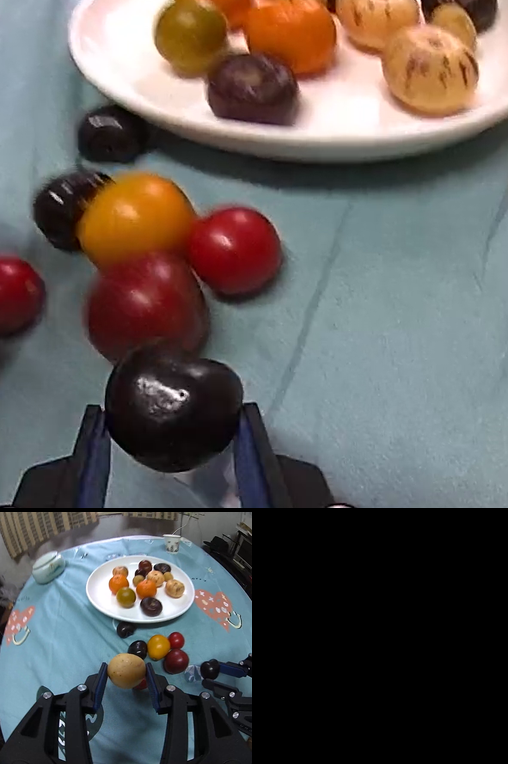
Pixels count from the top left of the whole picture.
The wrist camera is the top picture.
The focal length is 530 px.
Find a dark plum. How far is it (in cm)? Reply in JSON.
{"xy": [173, 409], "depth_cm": 11.1}
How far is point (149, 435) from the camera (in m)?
0.111
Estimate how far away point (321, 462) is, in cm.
15.5
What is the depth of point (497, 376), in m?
0.155
